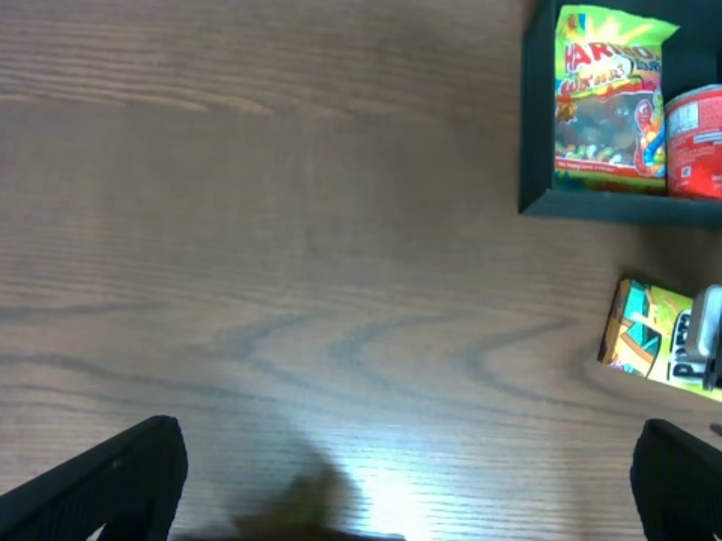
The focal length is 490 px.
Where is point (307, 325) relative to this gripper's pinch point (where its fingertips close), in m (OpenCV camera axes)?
(-0.054, 0.015, 0.346)

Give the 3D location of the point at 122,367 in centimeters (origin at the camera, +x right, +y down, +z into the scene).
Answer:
(-20.6, 8.4, 44.4)

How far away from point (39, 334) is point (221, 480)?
20.4 centimetres

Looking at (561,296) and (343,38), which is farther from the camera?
(343,38)

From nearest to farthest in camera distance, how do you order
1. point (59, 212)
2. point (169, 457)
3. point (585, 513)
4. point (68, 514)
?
1. point (68, 514)
2. point (169, 457)
3. point (585, 513)
4. point (59, 212)

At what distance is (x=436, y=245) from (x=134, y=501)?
1.248 ft

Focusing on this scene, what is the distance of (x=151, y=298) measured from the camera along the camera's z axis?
1.479ft

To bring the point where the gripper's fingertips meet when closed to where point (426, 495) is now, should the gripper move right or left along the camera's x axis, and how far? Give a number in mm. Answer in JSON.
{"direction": "right", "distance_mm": 49}

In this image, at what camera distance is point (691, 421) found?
412 mm

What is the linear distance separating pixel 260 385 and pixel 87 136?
28.1cm

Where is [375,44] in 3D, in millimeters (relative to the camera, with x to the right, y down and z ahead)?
(15, -219, 472)

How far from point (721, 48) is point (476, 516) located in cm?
49.2

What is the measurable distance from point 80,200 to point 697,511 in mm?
509

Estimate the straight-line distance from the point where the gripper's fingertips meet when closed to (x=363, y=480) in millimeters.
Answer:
358

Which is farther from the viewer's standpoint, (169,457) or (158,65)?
(158,65)

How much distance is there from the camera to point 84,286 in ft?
1.493

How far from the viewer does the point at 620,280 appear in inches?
16.98

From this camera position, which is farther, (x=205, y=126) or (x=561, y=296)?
(x=205, y=126)

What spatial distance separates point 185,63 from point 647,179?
43.9 cm

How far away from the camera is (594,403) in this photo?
41.9 centimetres

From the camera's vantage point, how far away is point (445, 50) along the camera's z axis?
0.468 metres

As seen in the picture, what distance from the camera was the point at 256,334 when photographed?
442mm

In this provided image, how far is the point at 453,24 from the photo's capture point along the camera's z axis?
471 millimetres

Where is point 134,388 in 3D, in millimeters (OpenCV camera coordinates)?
(-194, 102, 441)

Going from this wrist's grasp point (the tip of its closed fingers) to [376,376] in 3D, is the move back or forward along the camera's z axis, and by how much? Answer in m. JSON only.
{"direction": "forward", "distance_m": 0.337}

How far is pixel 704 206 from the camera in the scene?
371 millimetres

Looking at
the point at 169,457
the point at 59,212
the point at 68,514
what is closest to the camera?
the point at 68,514
